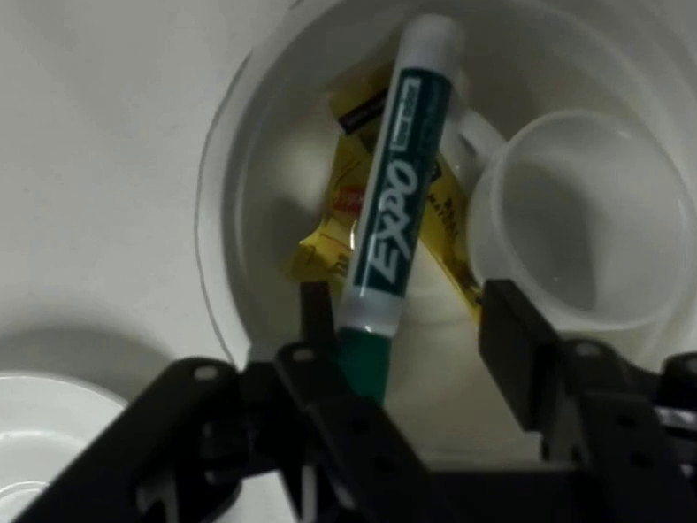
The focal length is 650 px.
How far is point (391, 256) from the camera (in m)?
0.163
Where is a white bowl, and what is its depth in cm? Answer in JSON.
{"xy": [218, 180], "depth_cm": 17.2}
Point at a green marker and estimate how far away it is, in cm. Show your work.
Position in the image: (397, 211)
Edges: (365, 198), (424, 212)
Size in pixels = √((424 − 365)² + (212 − 198)²) = 61 px
Actual size ≈ 1.5 cm
Depth = focal length × actual size ÷ size in pixels = 650 × 1.5 ÷ 61 = 16.0 cm
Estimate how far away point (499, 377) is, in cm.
15.6
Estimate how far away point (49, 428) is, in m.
0.207
